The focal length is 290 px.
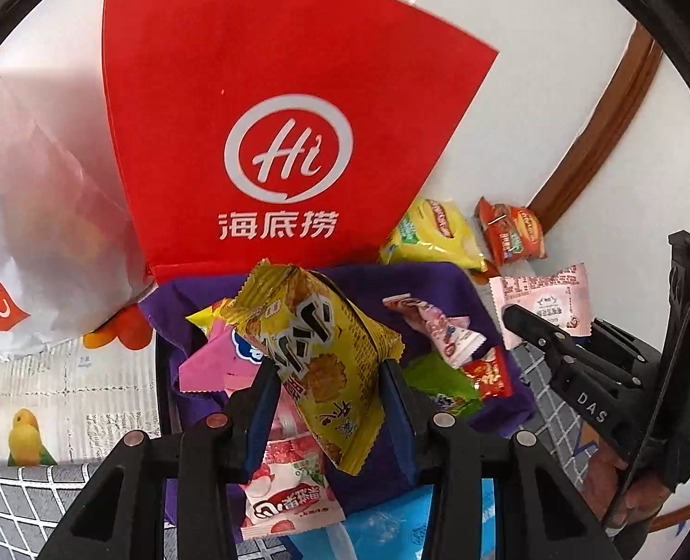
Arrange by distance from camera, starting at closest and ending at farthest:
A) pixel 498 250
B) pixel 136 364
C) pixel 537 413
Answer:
1. pixel 136 364
2. pixel 537 413
3. pixel 498 250

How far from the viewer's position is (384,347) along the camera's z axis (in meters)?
0.114

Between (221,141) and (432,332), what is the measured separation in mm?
229

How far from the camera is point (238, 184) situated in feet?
0.578

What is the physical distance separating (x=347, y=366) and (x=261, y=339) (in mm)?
31

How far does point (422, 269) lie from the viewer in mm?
321

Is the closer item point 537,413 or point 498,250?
point 537,413

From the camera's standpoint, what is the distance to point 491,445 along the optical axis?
65mm

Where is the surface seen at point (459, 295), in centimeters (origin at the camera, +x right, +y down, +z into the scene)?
(13.9, 1.7, 32.6)

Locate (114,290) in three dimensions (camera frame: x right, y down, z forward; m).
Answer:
(-0.204, 0.006, 0.193)

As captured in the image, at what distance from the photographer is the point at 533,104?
0.305m

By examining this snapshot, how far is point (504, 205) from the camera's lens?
0.466m

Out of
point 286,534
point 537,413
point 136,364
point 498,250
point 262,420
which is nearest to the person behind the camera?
point 262,420

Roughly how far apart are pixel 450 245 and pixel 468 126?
17.1cm

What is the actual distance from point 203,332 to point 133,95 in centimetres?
18.8

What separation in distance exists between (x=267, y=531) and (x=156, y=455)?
127 mm

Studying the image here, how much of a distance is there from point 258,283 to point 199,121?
0.109 meters

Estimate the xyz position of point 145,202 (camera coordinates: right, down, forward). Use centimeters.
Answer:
(-13.4, -5.5, 15.5)

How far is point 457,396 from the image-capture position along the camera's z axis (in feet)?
0.666

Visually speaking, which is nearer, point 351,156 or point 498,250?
point 351,156

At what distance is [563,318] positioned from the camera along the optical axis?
0.155 m

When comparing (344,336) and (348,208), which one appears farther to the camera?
(348,208)

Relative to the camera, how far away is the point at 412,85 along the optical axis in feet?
0.475
